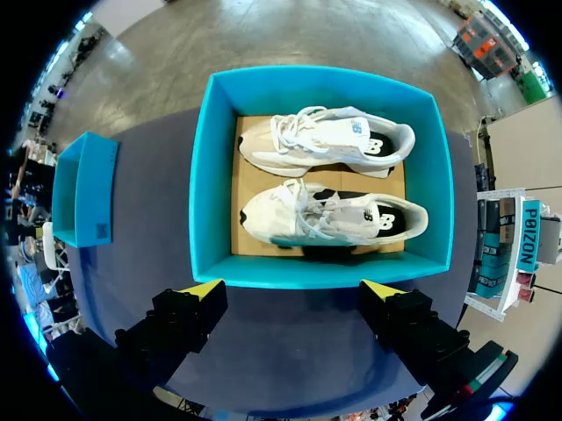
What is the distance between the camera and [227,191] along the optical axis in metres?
0.317

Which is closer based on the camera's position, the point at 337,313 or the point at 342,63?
the point at 337,313

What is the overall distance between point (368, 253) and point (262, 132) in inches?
11.40

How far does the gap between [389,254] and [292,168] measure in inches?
9.44

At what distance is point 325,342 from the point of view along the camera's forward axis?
344 mm

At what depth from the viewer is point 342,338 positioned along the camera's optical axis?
0.345 meters

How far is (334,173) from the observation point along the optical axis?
1.105 feet

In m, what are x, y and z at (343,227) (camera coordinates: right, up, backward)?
(0.068, -0.016, -0.245)

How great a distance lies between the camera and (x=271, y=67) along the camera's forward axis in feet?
0.651

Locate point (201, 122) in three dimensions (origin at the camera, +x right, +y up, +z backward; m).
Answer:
(-0.121, 0.123, -0.199)

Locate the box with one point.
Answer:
(209,184)

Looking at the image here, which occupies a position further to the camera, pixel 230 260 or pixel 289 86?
pixel 230 260

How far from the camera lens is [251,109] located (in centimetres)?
30.6

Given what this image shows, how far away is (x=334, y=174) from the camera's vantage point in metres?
0.337

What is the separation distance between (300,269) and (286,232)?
0.185ft

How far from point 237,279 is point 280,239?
0.291ft

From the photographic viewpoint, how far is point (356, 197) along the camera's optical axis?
0.251m

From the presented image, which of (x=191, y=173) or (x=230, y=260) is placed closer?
(x=191, y=173)
